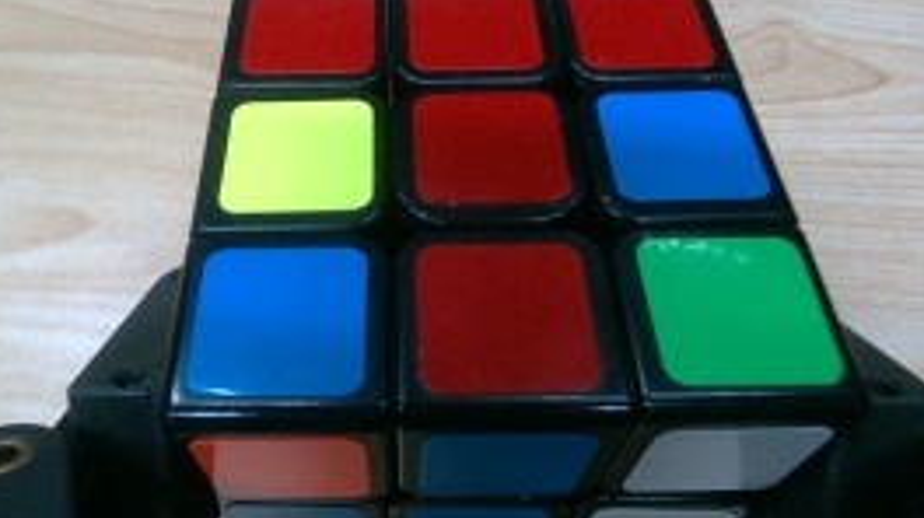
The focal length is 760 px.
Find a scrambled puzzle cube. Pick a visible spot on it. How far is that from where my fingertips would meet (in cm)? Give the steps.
Where the fingertips would meet: pixel (446, 334), depth ~ 11.2 cm
Scrambled puzzle cube: pixel (516, 362), depth ~ 5.9 cm
Ahead = object depth - fingertip depth = 5.9 - 11.2 = -5.3 cm
Right of the fingertips ~ 0.1 cm
Down from the fingertips ~ -0.2 cm
Straight-line distance = sqrt(ahead**2 + right**2 + down**2) = sqrt((-5.3)**2 + 0.1**2 + (-0.2)**2) = 5.3 cm
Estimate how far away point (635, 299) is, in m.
0.061
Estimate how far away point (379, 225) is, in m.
0.066
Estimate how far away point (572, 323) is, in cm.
6.0
